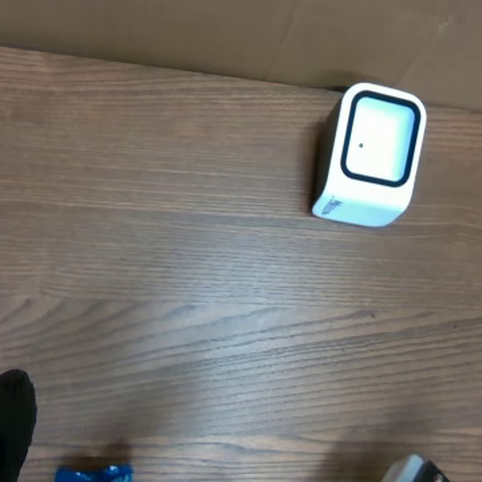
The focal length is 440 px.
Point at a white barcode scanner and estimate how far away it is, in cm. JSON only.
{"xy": [376, 121], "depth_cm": 41.6}
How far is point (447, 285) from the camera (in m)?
0.482
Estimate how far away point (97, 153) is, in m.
0.436
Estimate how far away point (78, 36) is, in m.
0.437
